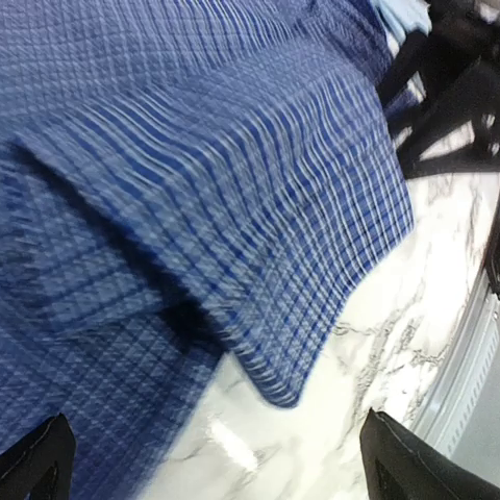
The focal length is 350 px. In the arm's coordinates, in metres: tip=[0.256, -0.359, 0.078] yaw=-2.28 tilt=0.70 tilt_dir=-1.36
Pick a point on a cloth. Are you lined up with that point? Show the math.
Cloth: at (51, 129)
Spot straight below the gripper: (161, 396)
Error right in the picture ≈ -0.048 m
Error up in the picture ≈ 0.102 m
Picture right, in the arm's axes = (cos(yaw), sin(yaw)) = (cos(-2.28), sin(-2.28)) = (-0.651, -0.759)
Picture up, in the arm's axes = (-sin(yaw), cos(yaw)) = (0.759, -0.651)
Move = error right * picture right + error up * picture up = -0.048 * (-0.651, -0.759) + 0.102 * (0.759, -0.651) = (0.109, -0.030) m
Target = tip + move = (0.256, -0.359) + (0.109, -0.030) = (0.365, -0.389) m
Length of the move = sqrt(0.109^2 + (-0.030)^2) = 0.113 m
Lined up (within 0.02 m)? 0.113 >= 0.02, so no
